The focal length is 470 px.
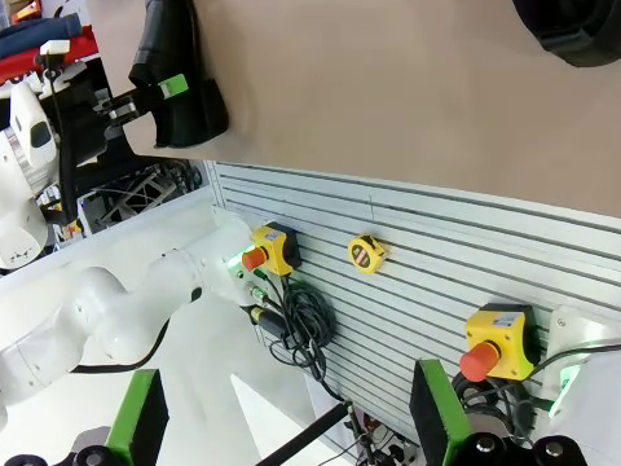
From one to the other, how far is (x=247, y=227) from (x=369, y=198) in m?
0.379

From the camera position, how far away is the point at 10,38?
140.7 cm

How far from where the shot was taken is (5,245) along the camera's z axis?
17.40 inches

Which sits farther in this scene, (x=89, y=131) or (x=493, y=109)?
(x=89, y=131)

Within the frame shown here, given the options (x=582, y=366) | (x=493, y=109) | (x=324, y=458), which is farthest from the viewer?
(x=324, y=458)

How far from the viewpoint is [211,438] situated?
1667 mm

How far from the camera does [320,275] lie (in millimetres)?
890

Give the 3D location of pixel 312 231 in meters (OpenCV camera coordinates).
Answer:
(0.004, -0.004, 0.848)

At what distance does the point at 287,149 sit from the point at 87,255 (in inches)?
63.31

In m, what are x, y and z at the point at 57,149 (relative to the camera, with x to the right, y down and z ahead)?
(-0.274, -0.092, 0.454)

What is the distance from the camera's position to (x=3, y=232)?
43.5 cm

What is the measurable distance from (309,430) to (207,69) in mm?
570

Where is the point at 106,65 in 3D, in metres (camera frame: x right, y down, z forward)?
(-0.445, -0.373, 0.924)

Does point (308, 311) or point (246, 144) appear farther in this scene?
point (308, 311)

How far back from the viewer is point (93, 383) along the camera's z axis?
1.512m

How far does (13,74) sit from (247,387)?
1384 millimetres

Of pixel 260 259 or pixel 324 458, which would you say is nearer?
pixel 260 259

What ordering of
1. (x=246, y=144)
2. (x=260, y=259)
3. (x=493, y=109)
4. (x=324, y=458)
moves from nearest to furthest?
(x=493, y=109) → (x=246, y=144) → (x=260, y=259) → (x=324, y=458)

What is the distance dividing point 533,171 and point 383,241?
0.394 metres

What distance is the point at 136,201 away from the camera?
12.014ft

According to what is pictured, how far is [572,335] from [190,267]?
711 mm

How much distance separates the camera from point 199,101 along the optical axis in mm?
593

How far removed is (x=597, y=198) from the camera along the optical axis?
0.290m
